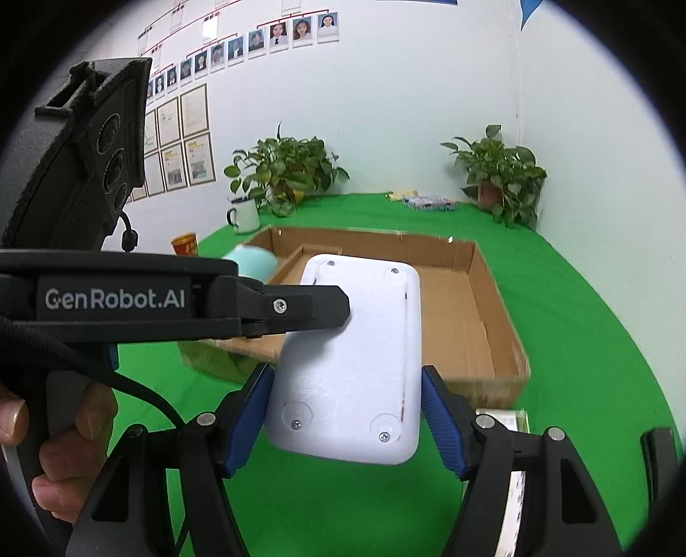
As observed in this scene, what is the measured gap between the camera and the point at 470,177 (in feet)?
2.939

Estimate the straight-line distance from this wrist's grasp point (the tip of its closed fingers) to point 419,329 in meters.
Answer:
0.042

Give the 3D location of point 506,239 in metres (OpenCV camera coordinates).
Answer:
(0.492, -0.172, 0.689)

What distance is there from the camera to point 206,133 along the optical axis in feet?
3.671

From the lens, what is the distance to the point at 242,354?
26.0cm

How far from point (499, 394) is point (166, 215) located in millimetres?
1980

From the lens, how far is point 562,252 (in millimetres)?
617

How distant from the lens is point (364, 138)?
3.395 ft

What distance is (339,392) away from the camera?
0.110m

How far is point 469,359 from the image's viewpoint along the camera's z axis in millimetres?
306

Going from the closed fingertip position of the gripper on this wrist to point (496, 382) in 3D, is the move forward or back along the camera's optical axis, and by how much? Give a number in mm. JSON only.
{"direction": "forward", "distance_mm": 68}

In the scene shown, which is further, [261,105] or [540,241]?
[261,105]

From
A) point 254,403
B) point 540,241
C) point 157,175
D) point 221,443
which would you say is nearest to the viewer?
point 221,443

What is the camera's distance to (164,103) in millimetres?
1005

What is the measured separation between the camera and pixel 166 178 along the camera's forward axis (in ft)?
4.286

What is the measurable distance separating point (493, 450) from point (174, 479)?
0.950 ft

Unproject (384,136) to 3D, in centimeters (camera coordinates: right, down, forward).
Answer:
(17.0, -70.7, 101.2)

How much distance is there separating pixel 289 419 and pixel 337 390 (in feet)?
0.081

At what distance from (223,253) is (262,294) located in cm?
65.5

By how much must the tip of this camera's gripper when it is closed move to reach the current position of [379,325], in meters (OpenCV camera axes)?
(0.016, -0.022, 0.000)

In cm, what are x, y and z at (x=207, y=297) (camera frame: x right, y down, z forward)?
(-4.4, 0.1, 7.6)

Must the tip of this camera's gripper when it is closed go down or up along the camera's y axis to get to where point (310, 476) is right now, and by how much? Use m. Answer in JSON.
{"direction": "down", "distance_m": 0.131}

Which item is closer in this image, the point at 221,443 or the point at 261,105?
the point at 221,443

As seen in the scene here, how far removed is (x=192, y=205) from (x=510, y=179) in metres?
1.693

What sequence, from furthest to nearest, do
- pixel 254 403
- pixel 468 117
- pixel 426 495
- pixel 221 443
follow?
pixel 468 117, pixel 426 495, pixel 254 403, pixel 221 443

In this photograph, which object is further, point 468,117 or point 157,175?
point 157,175

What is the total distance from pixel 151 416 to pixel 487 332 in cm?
46.5
